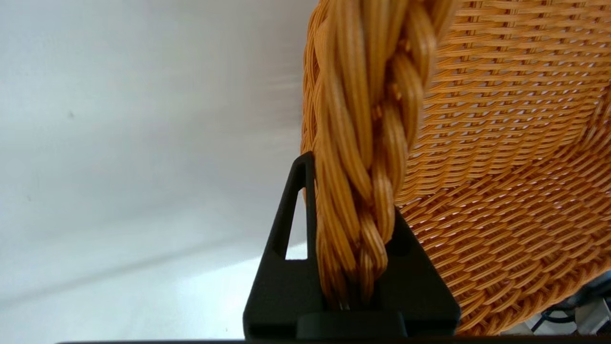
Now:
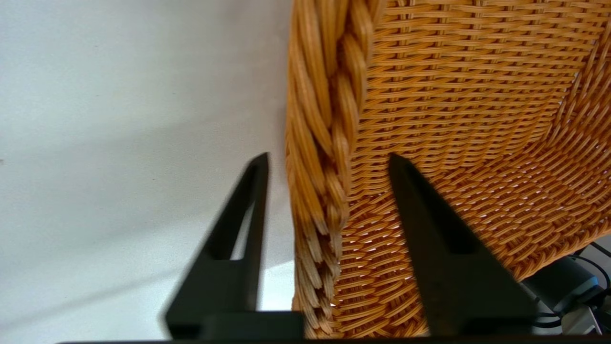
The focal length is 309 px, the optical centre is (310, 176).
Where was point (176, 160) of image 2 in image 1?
[207, 126]
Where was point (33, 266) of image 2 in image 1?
[83, 217]
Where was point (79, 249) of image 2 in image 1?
[121, 204]
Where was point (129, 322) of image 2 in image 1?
[158, 281]
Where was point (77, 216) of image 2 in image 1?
[122, 173]
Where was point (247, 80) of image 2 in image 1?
[271, 54]
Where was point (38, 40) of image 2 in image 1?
[104, 14]
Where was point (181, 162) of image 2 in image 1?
[212, 128]
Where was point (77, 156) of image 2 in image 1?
[126, 117]
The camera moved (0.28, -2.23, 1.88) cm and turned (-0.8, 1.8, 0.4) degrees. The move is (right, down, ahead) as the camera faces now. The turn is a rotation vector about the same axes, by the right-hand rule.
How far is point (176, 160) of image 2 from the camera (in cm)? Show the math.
Match in image 1: (207, 126)
Lens distortion: small
Corrected for the turn = (207, 126) rotated by (0.8, -1.8, -0.4) degrees = (195, 122)
Parallax in y = 122 - 160 = -38 px
Pixels from centre = 122 - 176 = -54 px
Depth = (focal length · move down - pixels from centre · move ahead) / parallax = (309 · (-2.23) - (-54) · 1.88) / (-38) = (-689.07 - (-101.52)) / (-38) = -587.55 / (-38) = 15.5 cm
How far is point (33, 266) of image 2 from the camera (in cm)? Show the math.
Match in image 1: (83, 217)
Lens distortion: small
Corrected for the turn = (83, 217) rotated by (0.8, -1.8, -0.4) degrees = (68, 215)
Parallax in y = 215 - 266 = -51 px
Pixels from centre = 215 - 176 = 39 px
Depth = (focal length · move down - pixels from centre · move ahead) / parallax = (309 · (-2.23) - 39 · 1.88) / (-51) = (-689.07 - 73.32) / (-51) = -762.39 / (-51) = 14.9 cm
